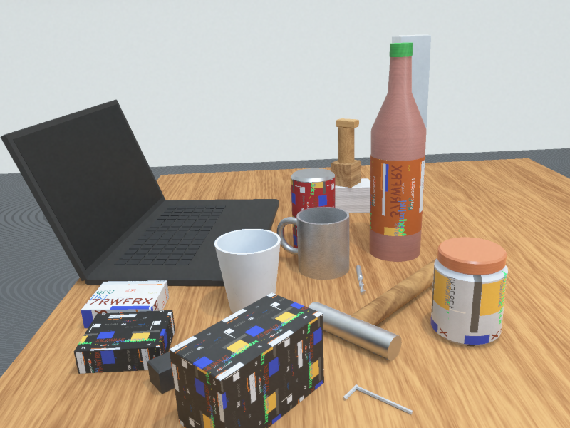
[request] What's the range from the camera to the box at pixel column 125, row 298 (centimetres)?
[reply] 62.2
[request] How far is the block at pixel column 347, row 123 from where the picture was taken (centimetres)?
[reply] 91.1
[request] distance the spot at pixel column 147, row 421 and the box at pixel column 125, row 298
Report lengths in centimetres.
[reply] 19.6
